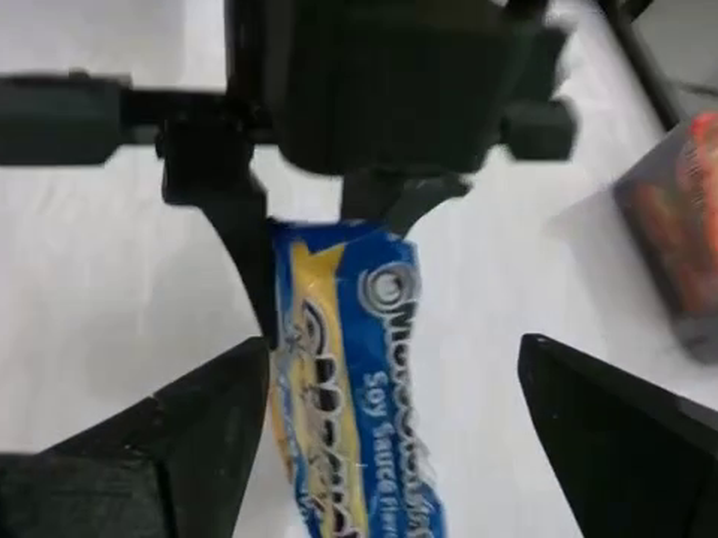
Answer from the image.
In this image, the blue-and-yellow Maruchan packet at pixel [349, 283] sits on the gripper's left.
